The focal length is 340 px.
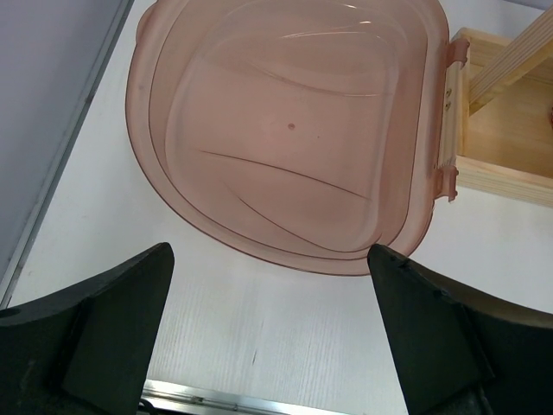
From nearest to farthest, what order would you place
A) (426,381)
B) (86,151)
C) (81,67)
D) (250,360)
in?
(426,381) < (250,360) < (86,151) < (81,67)

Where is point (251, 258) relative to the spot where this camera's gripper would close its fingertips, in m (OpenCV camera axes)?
(-0.031, 0.041, 0.270)

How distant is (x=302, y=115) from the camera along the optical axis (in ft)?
1.59

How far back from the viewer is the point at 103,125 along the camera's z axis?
45.0 cm

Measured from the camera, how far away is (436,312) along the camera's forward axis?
0.09 meters

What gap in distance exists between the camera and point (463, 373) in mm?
78

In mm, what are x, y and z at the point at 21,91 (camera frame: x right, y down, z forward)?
(-300, -140, 389)

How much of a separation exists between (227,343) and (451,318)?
1.130ft

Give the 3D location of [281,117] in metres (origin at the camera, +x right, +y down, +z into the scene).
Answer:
(0.005, -0.133, 0.481)

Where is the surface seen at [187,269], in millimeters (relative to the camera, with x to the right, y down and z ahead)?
(-109, 71, 407)

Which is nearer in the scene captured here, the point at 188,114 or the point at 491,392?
the point at 491,392

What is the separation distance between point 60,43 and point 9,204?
0.709ft

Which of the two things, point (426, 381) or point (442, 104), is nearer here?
point (426, 381)

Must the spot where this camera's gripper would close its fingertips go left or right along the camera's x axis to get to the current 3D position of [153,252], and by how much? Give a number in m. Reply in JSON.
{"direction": "left", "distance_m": 0.046}

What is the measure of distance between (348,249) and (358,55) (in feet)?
1.00

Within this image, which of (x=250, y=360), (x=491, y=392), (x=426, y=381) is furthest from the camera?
(x=250, y=360)

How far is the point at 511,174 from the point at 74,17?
2.036 feet

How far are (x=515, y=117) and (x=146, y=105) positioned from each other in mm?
541

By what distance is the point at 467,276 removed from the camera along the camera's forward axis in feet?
1.45

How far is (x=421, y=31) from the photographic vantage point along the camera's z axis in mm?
446

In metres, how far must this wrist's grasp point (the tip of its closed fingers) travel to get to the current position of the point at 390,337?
0.06

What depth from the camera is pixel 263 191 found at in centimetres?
44.1

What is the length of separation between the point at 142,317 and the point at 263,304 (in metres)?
0.30

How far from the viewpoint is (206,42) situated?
483 millimetres

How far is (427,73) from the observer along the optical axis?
41.7 cm

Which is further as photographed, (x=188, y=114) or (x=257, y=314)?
(x=188, y=114)

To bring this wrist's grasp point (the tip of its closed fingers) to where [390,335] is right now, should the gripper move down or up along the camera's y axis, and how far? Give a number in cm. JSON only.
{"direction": "down", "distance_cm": 2.8}
